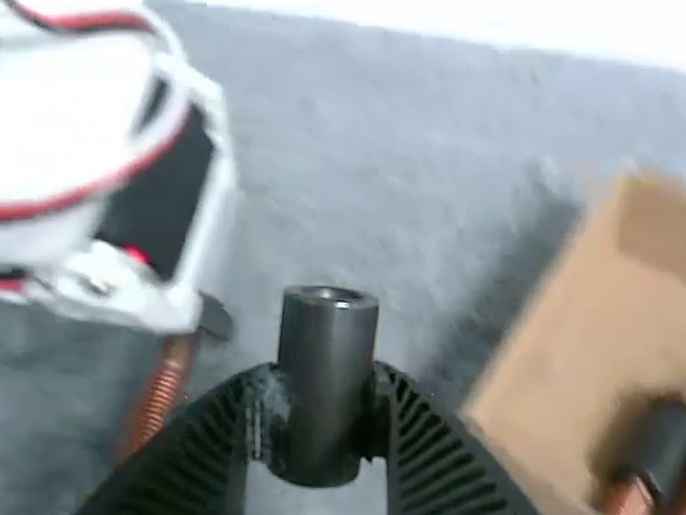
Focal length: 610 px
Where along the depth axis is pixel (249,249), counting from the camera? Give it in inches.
Roughly 10.5 in
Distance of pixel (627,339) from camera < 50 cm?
Yes
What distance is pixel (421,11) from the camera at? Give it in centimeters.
Roughly 41.2 cm
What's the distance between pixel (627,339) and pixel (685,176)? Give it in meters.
Roughly 0.132 m
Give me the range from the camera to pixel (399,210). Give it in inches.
Roughly 11.5 in
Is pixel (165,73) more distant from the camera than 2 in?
Yes
